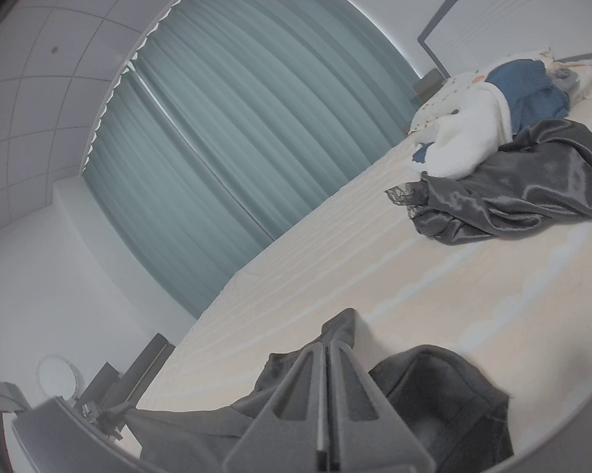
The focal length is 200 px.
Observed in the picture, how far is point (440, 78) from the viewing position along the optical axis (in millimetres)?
816

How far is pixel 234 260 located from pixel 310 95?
4.882ft

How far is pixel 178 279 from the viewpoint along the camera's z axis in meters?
2.048

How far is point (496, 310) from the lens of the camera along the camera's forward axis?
8.5 centimetres

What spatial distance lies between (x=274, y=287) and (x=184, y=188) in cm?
156.3

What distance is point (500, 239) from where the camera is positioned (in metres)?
0.117

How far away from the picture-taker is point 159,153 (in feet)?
5.052

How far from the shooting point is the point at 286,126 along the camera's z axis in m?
1.308

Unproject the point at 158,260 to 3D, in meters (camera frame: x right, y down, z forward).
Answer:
(-1.566, 0.250, 1.993)

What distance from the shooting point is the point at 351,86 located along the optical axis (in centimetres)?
113.0

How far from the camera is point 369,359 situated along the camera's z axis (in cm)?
14.0

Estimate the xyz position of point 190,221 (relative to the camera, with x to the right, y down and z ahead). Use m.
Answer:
(-0.981, -0.144, 1.725)

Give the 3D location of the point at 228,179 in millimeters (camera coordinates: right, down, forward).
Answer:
(-548, -452, 1523)

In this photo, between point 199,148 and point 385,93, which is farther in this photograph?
point 199,148

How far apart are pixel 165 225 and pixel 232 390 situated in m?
1.996

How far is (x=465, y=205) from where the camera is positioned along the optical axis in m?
0.142

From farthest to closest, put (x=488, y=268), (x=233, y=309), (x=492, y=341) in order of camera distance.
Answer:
(x=233, y=309) → (x=488, y=268) → (x=492, y=341)

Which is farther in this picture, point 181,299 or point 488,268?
point 181,299

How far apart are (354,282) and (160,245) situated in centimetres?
225.7

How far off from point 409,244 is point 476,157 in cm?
13.3

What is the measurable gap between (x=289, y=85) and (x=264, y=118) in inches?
11.71

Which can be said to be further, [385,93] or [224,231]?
[224,231]

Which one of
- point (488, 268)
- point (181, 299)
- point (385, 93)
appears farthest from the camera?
point (181, 299)
